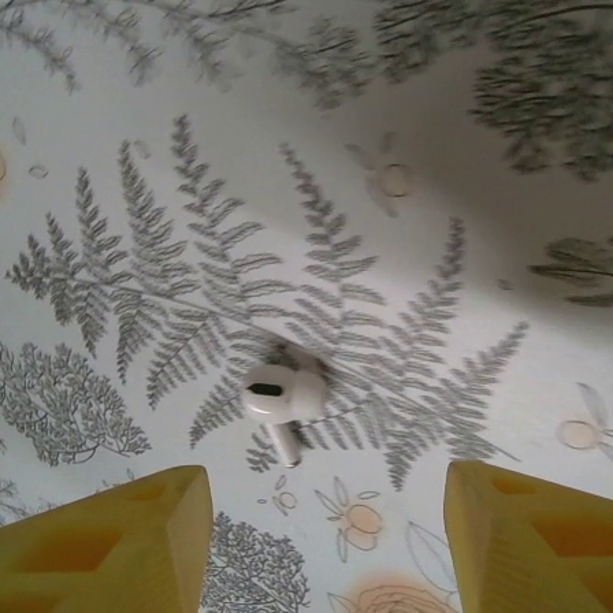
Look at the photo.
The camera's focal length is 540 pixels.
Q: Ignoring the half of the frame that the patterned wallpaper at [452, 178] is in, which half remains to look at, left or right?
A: left
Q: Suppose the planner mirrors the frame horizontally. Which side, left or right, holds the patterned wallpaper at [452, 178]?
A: left
